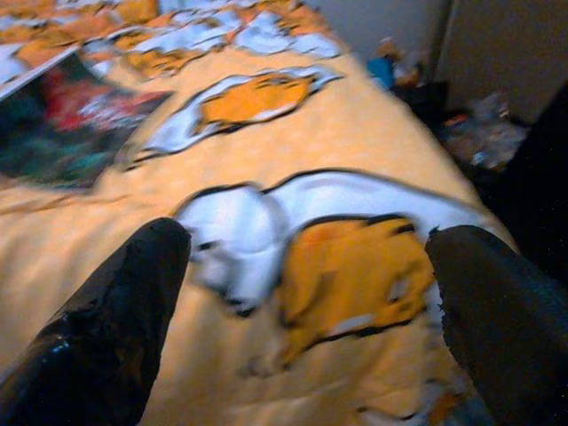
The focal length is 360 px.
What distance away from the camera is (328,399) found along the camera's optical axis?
0.314 metres

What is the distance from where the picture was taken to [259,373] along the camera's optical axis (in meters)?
0.280

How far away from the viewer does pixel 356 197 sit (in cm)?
27.5

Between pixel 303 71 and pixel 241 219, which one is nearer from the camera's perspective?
pixel 241 219

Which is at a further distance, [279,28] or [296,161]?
[279,28]

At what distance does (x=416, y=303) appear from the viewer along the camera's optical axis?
0.265m

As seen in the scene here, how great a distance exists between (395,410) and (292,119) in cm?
29.2

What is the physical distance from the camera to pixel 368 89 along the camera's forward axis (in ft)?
1.381

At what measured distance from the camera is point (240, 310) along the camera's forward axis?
25.7cm

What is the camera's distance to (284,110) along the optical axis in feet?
1.208

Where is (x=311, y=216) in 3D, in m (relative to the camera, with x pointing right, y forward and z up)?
(0.021, 0.266, -0.004)

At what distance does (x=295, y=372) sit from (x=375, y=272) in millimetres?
106

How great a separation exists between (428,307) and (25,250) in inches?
11.84

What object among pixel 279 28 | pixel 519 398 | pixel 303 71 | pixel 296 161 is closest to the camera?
pixel 519 398

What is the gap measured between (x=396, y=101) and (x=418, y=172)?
0.152m

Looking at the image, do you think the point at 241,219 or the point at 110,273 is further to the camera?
the point at 241,219

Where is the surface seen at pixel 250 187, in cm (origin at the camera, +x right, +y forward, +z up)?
(-2.6, 28.8, 1.8)

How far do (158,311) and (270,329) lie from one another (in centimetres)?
20.0

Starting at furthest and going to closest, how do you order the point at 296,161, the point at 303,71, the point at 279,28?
the point at 279,28
the point at 303,71
the point at 296,161

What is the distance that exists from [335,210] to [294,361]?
0.401ft

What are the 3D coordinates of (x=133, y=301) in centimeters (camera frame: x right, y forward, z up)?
(-2.8, 6.8, -1.7)

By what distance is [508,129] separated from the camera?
0.898m

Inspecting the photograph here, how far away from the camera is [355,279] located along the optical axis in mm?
258
